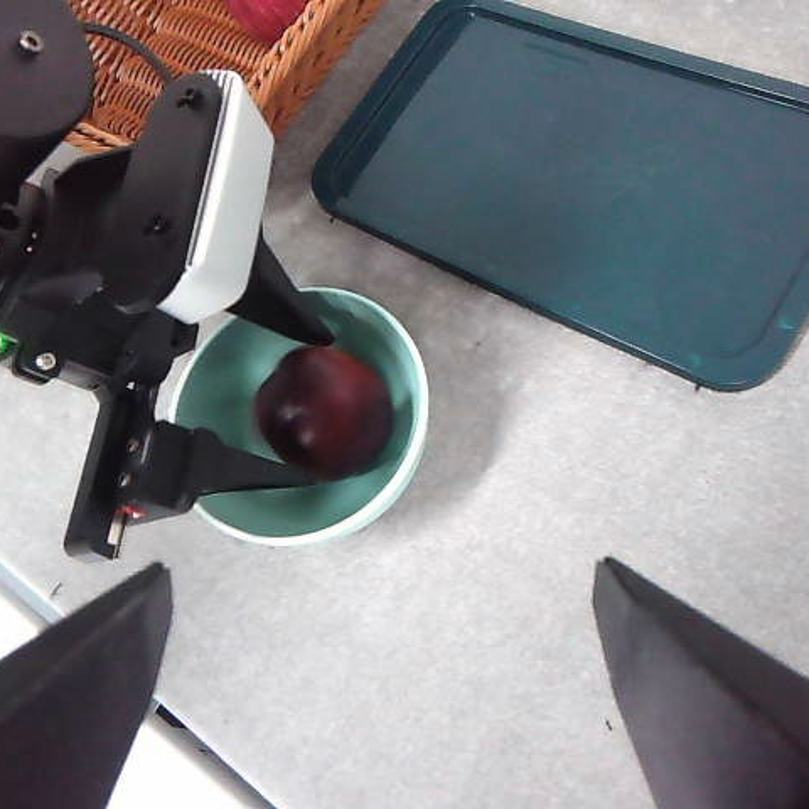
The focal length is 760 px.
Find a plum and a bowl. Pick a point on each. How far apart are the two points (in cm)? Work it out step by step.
Plum: at (324, 410), depth ≈ 32.1 cm
Bowl: at (403, 447), depth ≈ 34.4 cm
Gap in the image plane ≈ 3.8 cm
Depth gap = 34.4 - 32.1 = 2.3 cm
Total distance = √(gap in the image plane² + depth gap²) = √(3.8² + 2.3²) = 4.4 cm
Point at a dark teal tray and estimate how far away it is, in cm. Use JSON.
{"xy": [607, 184], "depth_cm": 39.1}
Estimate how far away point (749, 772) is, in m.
0.080
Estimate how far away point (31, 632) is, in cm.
38.8
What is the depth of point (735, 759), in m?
0.082
